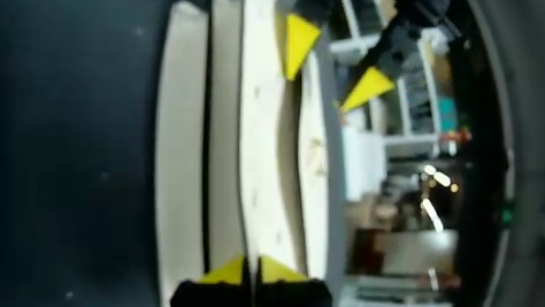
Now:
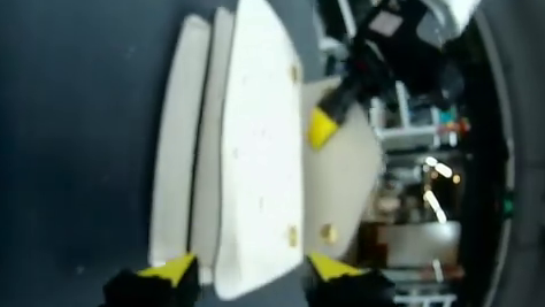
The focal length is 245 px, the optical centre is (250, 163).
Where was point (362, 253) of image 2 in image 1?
[358, 260]
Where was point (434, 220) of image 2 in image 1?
[430, 228]
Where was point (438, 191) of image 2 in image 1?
[436, 200]
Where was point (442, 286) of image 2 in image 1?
[437, 295]
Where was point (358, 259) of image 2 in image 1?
[352, 266]
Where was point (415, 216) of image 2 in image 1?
[412, 224]
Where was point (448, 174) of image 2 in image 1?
[447, 183]
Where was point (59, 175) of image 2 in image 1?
[44, 173]
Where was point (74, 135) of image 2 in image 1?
[65, 123]
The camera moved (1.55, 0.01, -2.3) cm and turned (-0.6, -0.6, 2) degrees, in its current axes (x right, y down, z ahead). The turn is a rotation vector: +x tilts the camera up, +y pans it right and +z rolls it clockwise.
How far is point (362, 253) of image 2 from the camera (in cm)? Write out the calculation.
Same point in image 1: (358, 260)
Lens distortion: too large to triangulate
Depth by eye ≈ 382.4 cm
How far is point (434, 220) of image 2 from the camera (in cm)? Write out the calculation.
Same point in image 1: (430, 228)
Lens distortion: too large to triangulate
Depth by eye ≈ 305.9 cm
